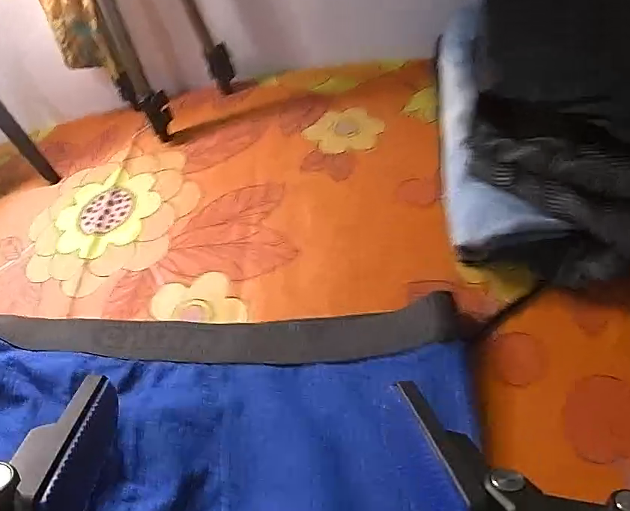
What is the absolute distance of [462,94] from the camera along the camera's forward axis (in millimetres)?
313

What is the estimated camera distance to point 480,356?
237 mm

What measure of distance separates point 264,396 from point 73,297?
0.563ft

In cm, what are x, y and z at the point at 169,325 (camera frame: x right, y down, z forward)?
(-8.9, 4.4, 27.2)

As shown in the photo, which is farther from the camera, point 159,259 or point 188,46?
point 188,46

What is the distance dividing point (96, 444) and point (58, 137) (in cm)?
49.1

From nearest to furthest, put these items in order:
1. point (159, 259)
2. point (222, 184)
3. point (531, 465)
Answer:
point (531, 465) → point (159, 259) → point (222, 184)

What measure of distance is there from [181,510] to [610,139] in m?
0.287

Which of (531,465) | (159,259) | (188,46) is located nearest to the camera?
(531,465)

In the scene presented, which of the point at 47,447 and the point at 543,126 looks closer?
the point at 47,447

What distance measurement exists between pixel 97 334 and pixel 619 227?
0.326 meters

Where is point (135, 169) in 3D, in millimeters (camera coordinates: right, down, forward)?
(-160, -79, 390)

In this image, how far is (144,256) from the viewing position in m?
0.318

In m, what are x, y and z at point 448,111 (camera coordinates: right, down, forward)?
(0.101, -0.105, 0.320)

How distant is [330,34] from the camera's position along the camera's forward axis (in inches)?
16.78

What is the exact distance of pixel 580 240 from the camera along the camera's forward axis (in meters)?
0.240

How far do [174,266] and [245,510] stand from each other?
0.573 ft

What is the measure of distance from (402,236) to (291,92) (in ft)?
0.700

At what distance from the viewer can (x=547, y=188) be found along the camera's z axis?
0.239m

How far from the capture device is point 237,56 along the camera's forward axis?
444 mm

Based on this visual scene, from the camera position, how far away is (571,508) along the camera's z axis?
68mm

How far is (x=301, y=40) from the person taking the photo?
433 millimetres

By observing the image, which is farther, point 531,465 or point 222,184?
point 222,184
